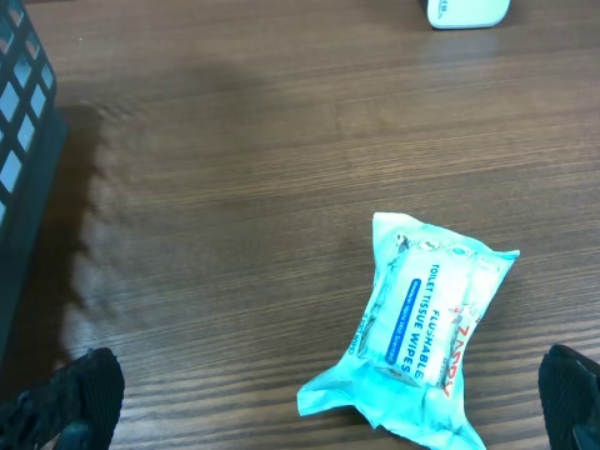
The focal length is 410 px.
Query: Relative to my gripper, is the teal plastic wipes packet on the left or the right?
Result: From what I can see, right.
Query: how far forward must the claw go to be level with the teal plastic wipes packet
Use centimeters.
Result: 5.5 centimetres forward.
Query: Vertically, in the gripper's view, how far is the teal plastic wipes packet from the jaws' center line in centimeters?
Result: Offset is 6.0 centimetres down.
